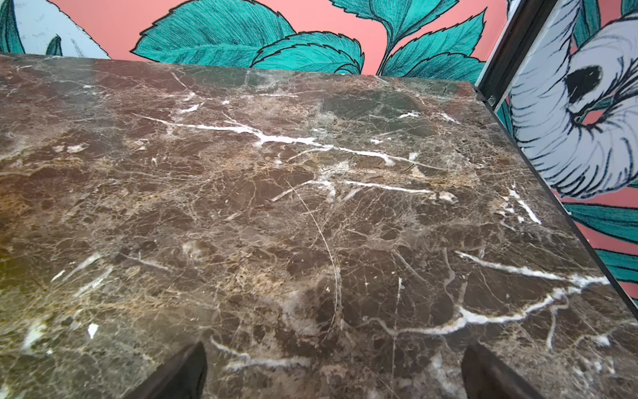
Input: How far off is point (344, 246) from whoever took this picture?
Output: It's 19.6 centimetres away.
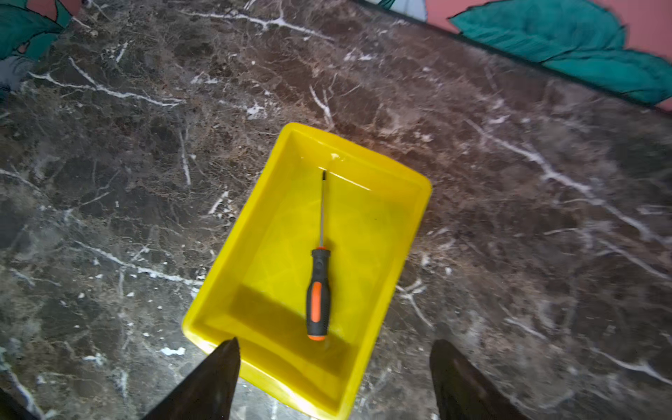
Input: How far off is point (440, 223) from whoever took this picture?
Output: It's 31.5 centimetres away.
